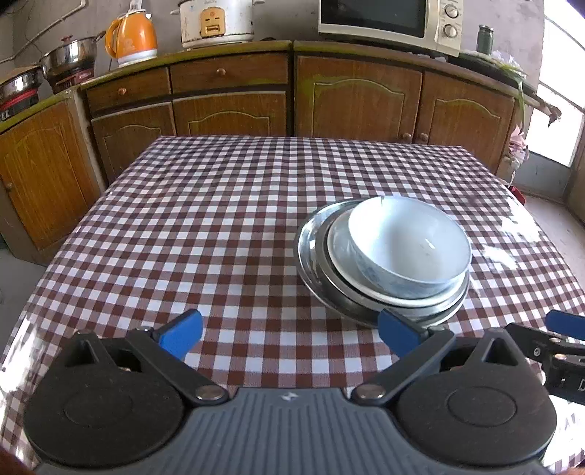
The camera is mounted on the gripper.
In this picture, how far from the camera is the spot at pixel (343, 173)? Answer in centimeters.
I'd say 49.9 centimeters.
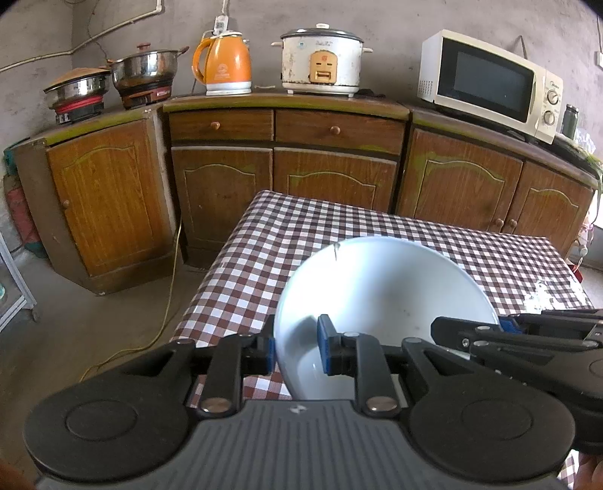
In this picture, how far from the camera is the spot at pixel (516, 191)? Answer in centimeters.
I'd say 66.2 centimeters.
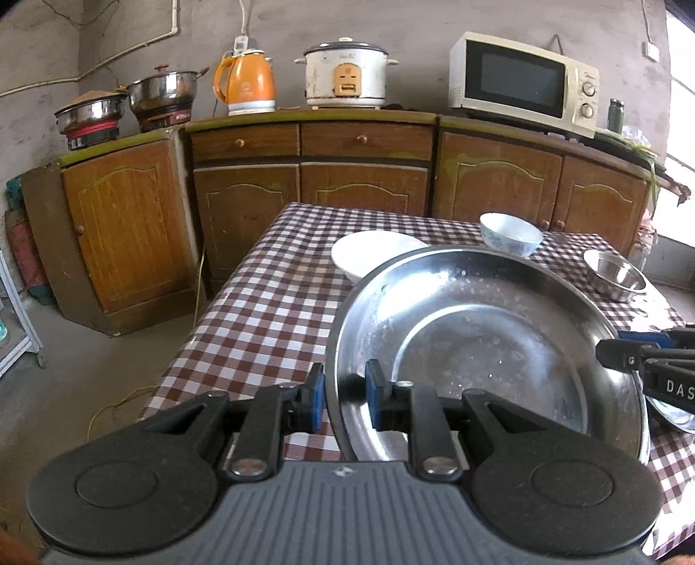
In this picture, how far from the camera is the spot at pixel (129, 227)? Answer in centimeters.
I'd say 86.2 centimeters.
